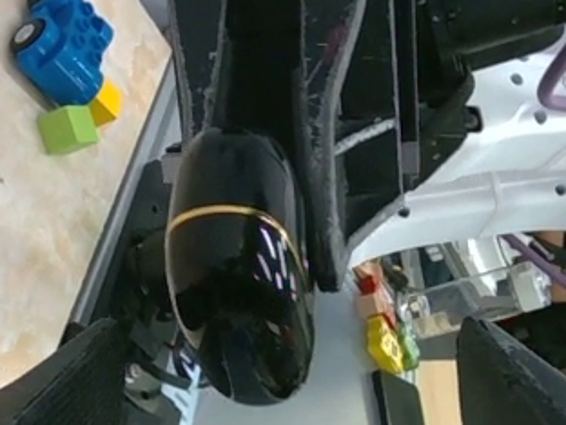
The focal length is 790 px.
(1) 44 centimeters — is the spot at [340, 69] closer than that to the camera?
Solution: yep
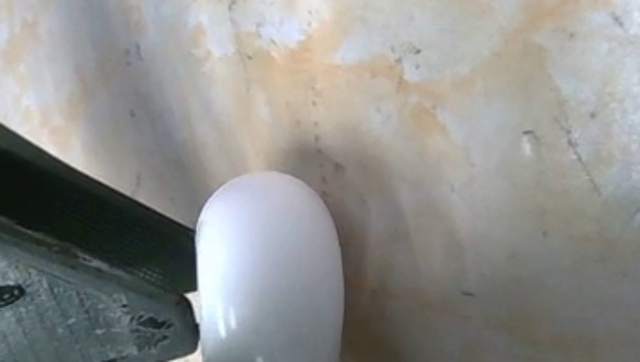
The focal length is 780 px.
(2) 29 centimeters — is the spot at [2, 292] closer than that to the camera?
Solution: yep
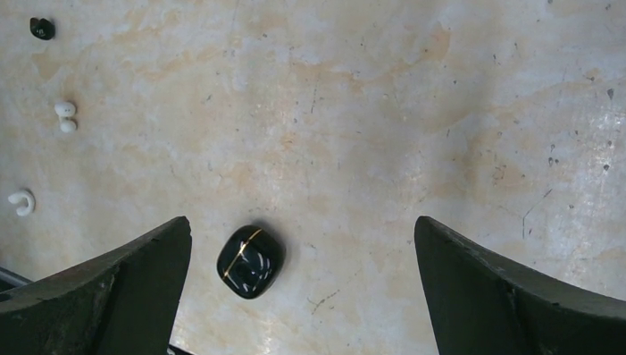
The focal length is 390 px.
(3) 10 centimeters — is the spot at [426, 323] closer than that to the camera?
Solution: nope
